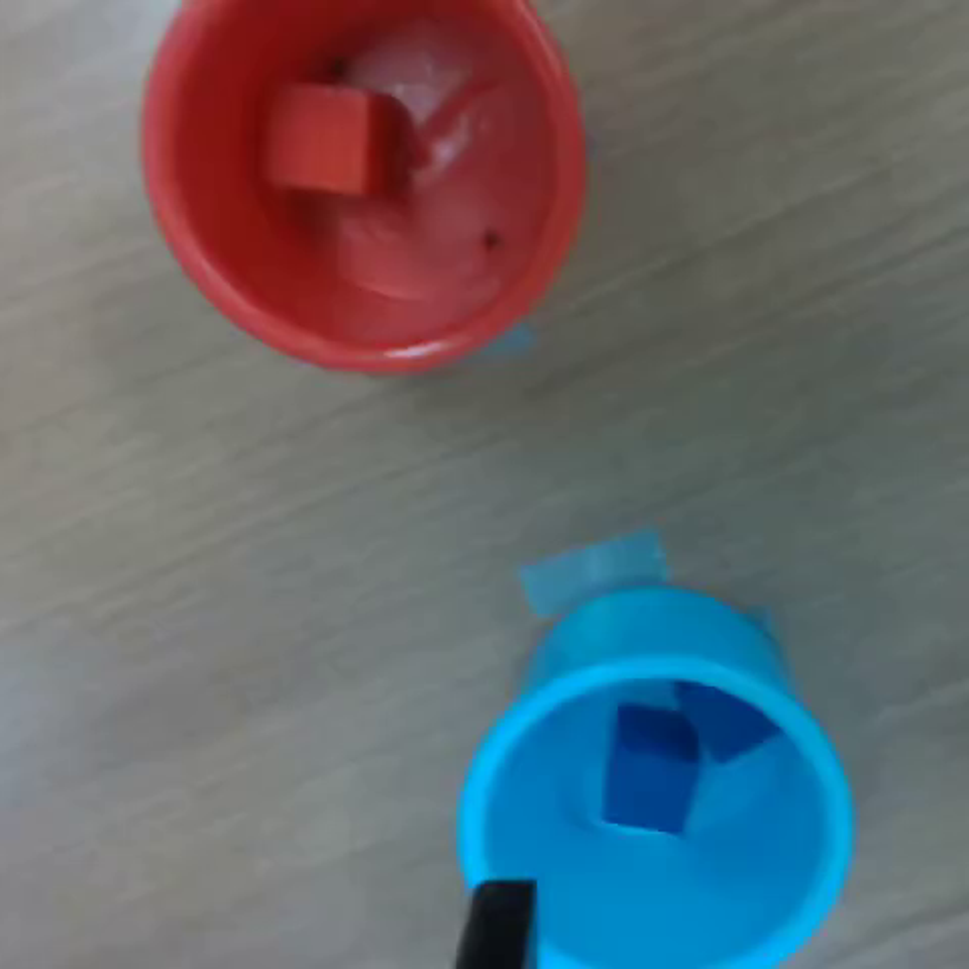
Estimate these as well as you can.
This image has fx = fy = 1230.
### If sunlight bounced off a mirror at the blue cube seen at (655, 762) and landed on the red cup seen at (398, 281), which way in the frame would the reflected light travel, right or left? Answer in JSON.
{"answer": "left"}

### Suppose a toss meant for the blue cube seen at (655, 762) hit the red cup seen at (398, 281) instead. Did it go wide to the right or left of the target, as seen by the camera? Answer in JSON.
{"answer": "left"}

